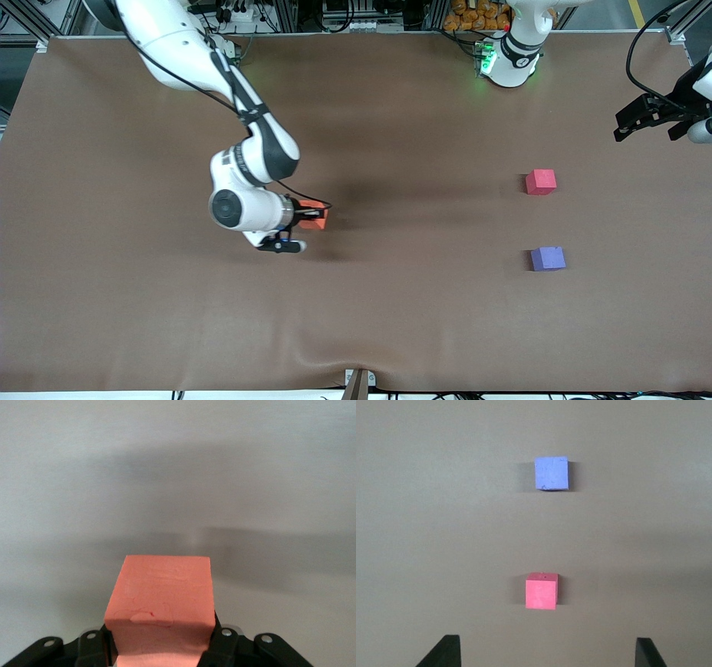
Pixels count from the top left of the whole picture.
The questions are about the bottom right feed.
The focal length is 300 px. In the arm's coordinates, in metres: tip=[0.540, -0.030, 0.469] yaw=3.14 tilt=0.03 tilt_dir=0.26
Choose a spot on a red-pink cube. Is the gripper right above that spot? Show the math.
Red-pink cube: at (542, 590)
Where the gripper would land: (569, 549)
Error right in the picture ≈ -0.055 m
Error up in the picture ≈ -0.074 m
Picture right, in the arm's axes = (cos(yaw), sin(yaw)) = (cos(3.14), sin(3.14)) = (-1.000, 0.002)
Picture up, in the arm's axes = (-sin(yaw), cos(yaw)) = (-0.002, -1.000)
Move = error right * picture right + error up * picture up = -0.055 * (-1.000, 0.002) + (-0.074) * (-0.002, -1.000) = (0.055, 0.074) m
Target = tip + move = (0.540, -0.030) + (0.055, 0.074) = (0.595, 0.044) m
Distance to move = sqrt(0.055^2 + 0.074^2) = 0.092 m
Lined up (within 0.02 m)? 0.092 >= 0.02, so no
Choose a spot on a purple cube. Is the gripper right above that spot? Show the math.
Purple cube: at (551, 474)
Where the gripper would land: (569, 549)
Error right in the picture ≈ -0.030 m
Error up in the picture ≈ 0.152 m
Picture right, in the arm's axes = (cos(yaw), sin(yaw)) = (cos(3.14), sin(3.14)) = (-1.000, 0.002)
Picture up, in the arm's axes = (-sin(yaw), cos(yaw)) = (-0.002, -1.000)
Move = error right * picture right + error up * picture up = -0.030 * (-1.000, 0.002) + 0.152 * (-0.002, -1.000) = (0.030, -0.152) m
Target = tip + move = (0.540, -0.030) + (0.030, -0.152) = (0.570, -0.182) m
Distance to move = sqrt(0.030^2 + (-0.152)^2) = 0.155 m
Lined up (within 0.02 m)? 0.155 >= 0.02, so no
